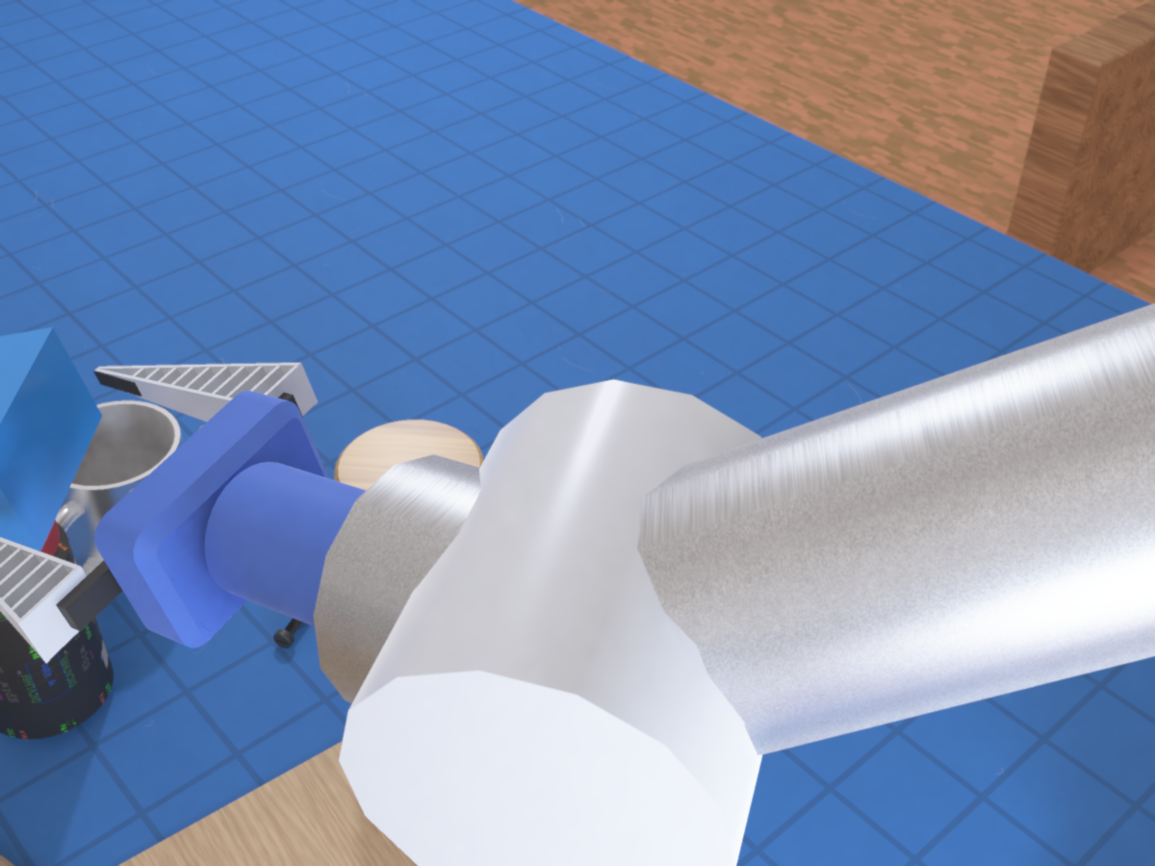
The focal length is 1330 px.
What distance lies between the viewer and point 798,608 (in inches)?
12.39

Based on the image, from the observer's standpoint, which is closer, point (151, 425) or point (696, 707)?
point (696, 707)

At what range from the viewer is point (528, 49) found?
135.0 cm

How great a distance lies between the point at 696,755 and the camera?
0.310 m

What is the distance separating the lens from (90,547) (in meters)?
0.758

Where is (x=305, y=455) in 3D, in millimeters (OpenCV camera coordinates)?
(-95, 8, 464)

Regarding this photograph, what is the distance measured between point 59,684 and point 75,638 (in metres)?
0.026

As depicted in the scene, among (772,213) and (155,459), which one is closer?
(155,459)

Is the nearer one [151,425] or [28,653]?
[28,653]

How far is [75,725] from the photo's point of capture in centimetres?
69.5

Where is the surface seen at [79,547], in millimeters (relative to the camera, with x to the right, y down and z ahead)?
(-287, 66, 764)

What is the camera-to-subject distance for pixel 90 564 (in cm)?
76.1

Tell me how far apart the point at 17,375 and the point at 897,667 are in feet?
1.182

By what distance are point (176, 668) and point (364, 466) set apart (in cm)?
17.8

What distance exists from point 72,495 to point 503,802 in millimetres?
477

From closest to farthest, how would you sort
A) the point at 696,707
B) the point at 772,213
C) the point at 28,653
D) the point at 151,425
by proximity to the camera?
the point at 696,707
the point at 28,653
the point at 151,425
the point at 772,213

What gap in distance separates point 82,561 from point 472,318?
1.121 ft

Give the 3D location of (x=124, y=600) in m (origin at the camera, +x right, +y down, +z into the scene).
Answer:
(-0.264, 0.098, 0.771)

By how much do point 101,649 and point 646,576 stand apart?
0.463 meters

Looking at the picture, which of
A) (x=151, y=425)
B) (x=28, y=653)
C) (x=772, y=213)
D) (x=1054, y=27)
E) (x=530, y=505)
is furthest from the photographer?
(x=1054, y=27)

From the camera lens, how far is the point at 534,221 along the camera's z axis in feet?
3.589

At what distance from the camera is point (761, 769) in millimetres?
683

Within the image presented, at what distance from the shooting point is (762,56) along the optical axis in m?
3.322
